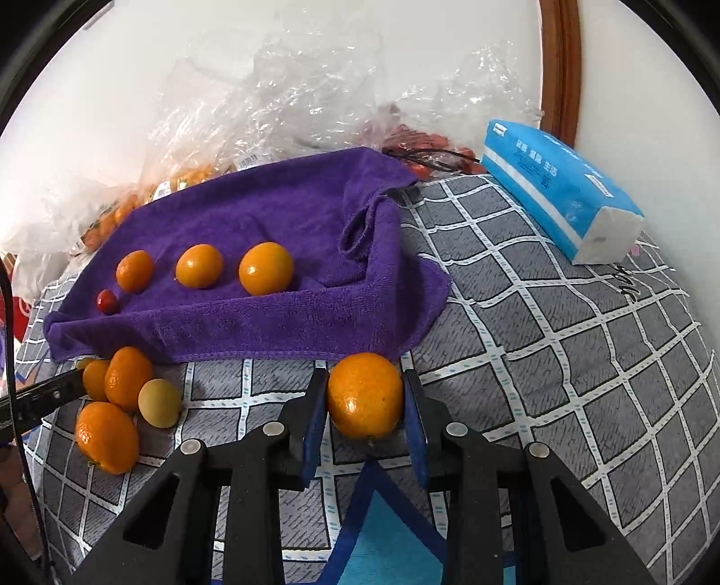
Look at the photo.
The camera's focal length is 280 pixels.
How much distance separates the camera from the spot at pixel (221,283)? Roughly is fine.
around 18 cm
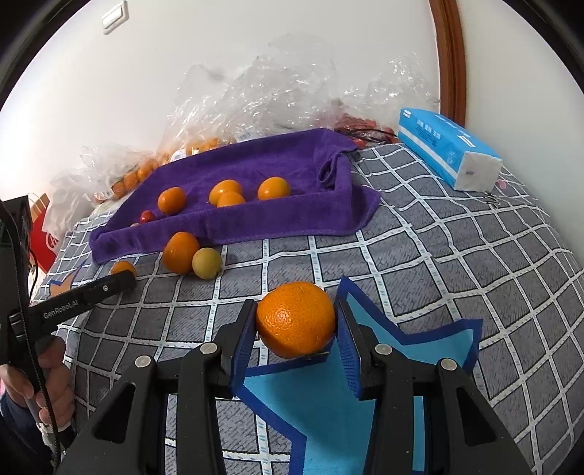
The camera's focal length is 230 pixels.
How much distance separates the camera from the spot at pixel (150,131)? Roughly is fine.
around 44 cm
